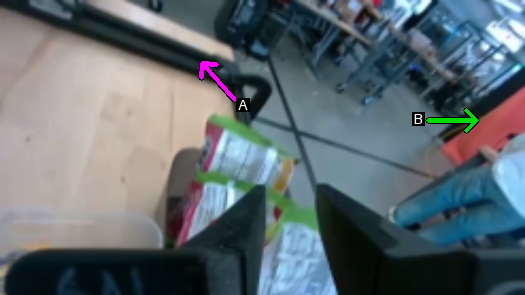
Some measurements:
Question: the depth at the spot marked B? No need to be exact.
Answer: Looks like 357 centimetres.

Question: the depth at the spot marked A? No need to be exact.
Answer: 53 centimetres from the camera.

